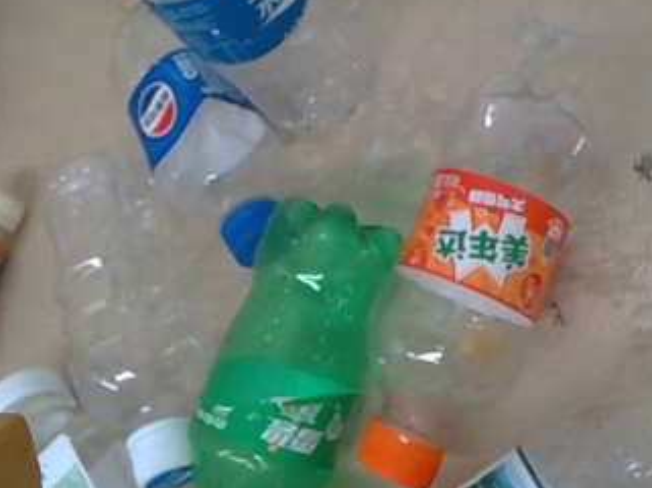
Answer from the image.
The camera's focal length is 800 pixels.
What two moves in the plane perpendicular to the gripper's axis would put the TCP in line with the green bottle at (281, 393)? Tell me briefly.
The gripper should go 4cm left and 14cm down.
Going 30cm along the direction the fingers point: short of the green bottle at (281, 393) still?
no
